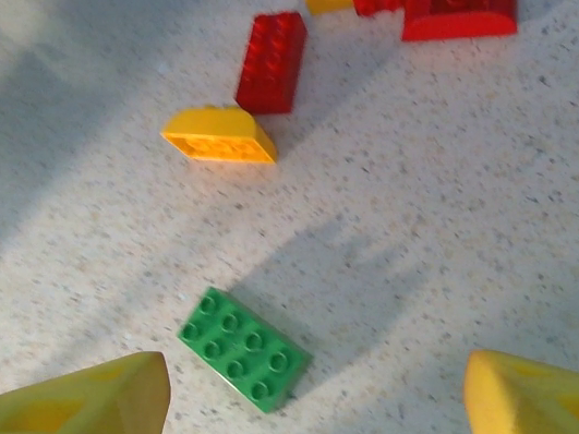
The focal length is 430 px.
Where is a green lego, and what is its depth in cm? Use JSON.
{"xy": [253, 356], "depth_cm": 20.5}
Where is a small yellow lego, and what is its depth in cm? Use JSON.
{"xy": [209, 134], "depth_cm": 24.0}
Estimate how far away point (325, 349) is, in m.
0.215
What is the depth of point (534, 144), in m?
0.215
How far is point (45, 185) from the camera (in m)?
0.314
